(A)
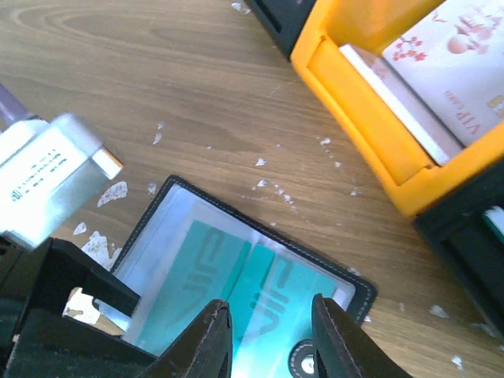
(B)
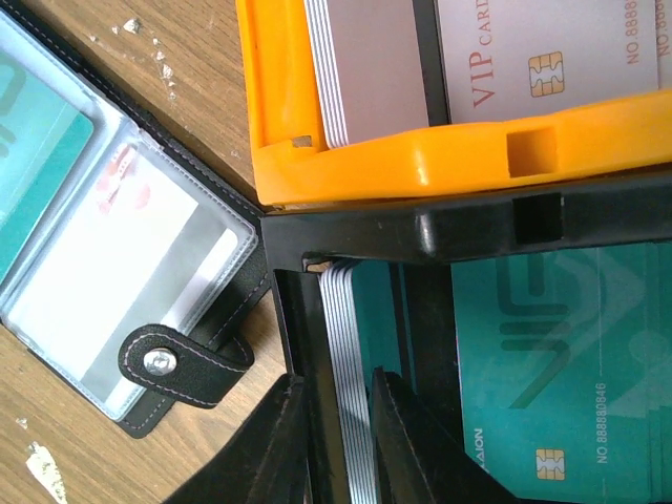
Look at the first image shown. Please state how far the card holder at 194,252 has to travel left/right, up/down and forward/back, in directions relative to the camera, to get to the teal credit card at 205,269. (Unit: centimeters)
Right 0.8 cm, down 1.0 cm, back 0.4 cm

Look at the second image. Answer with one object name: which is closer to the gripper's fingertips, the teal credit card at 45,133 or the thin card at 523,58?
The thin card

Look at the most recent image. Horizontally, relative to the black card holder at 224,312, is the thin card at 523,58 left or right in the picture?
Right

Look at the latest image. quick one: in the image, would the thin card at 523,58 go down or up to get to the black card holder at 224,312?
Down

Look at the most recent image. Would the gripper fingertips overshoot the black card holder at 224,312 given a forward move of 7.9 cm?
Yes

